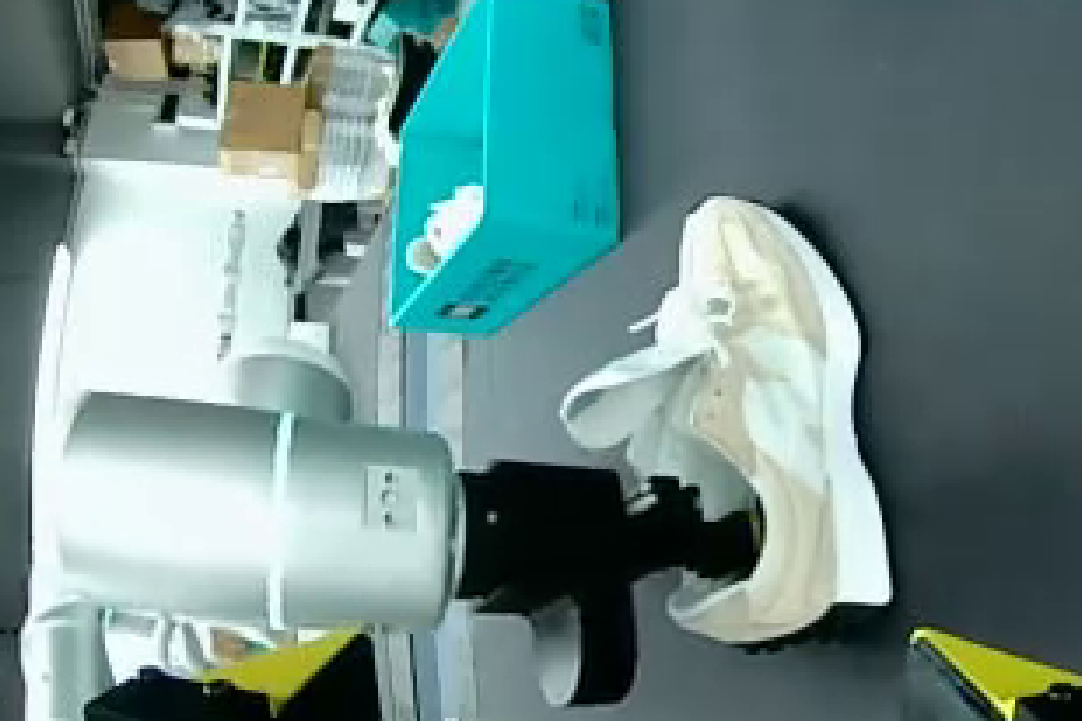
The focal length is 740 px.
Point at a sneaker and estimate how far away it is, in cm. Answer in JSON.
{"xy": [730, 404], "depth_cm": 39.3}
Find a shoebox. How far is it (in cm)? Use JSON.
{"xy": [512, 124], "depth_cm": 64.7}
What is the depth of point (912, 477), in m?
0.391
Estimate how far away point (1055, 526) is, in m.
0.311
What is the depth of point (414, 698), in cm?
132.9
